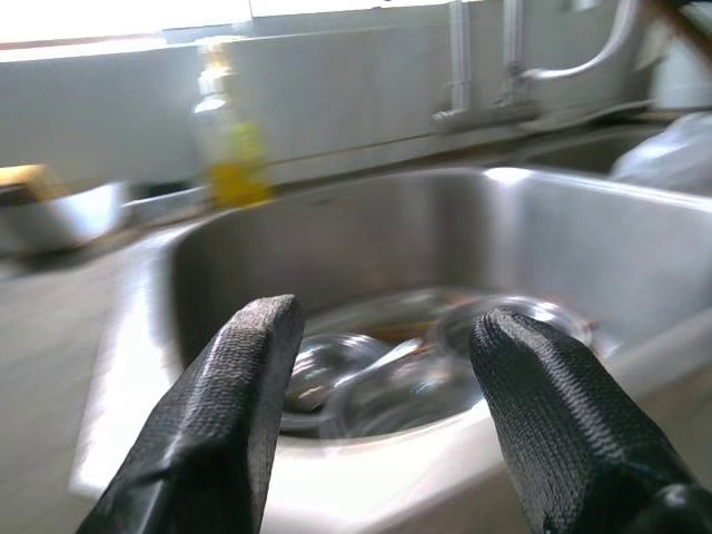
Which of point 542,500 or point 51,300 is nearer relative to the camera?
point 542,500

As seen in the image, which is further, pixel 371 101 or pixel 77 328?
pixel 371 101

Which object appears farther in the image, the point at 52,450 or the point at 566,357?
the point at 52,450

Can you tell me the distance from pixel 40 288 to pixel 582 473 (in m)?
0.426

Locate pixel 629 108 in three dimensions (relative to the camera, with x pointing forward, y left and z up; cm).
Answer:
(77.7, -47.8, 27.6)

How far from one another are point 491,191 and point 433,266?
13.3 cm

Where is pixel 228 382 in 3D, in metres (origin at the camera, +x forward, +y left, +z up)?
(0.066, 0.018, -0.017)

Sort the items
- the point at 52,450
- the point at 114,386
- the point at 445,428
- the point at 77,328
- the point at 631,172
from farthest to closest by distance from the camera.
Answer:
the point at 631,172 → the point at 77,328 → the point at 114,386 → the point at 52,450 → the point at 445,428

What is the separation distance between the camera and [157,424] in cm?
6.2

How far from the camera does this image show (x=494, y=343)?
95mm

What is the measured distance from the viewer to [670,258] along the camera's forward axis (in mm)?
413

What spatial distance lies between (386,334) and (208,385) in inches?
21.45

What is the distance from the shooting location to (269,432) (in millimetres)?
74

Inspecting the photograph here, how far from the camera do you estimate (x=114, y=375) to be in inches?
9.03

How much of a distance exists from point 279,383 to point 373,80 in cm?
62.5

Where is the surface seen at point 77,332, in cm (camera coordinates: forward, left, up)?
(28.6, 17.5, -4.1)

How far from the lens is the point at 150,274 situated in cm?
36.6

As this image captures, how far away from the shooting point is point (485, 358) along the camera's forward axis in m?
0.099

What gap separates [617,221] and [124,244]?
0.502 meters

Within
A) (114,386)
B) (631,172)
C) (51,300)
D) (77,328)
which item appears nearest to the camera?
(114,386)

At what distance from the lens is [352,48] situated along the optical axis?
61.3 centimetres

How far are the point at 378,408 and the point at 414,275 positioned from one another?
11.82 inches

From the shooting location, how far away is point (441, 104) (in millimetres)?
686
